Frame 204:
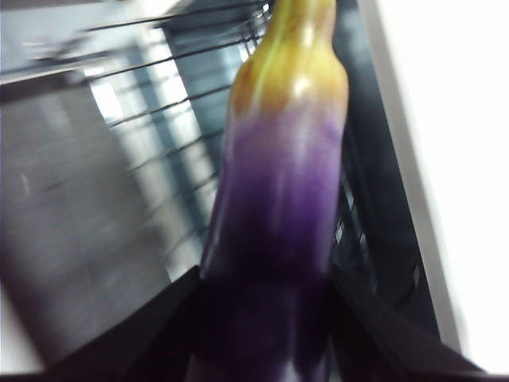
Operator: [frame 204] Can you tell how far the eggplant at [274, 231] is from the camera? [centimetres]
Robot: Close to 9 centimeters.
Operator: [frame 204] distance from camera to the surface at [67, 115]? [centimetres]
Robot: Looks like 23 centimeters.
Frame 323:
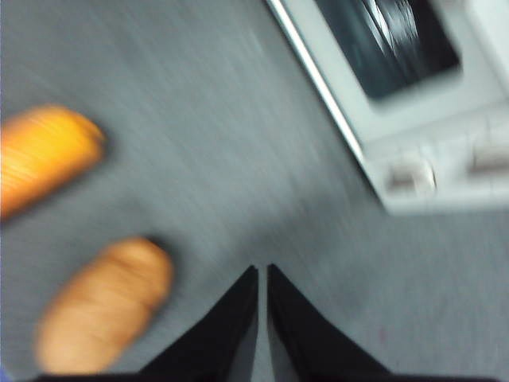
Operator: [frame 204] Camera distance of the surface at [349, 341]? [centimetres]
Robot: 9 centimeters or so.
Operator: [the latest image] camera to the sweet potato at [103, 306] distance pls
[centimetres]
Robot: It's about 22 centimeters away.
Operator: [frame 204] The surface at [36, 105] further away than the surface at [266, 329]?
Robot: yes
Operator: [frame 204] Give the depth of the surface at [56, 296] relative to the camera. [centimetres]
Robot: It's roughly 22 centimeters from the lens.
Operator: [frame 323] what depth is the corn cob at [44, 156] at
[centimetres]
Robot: Roughly 23 centimeters from the viewpoint.
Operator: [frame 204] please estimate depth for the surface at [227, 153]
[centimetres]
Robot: About 10 centimeters from the camera.
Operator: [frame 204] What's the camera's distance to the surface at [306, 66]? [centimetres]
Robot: Estimated at 9 centimeters.
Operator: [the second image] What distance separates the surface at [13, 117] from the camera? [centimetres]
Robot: I'd estimate 26 centimeters.
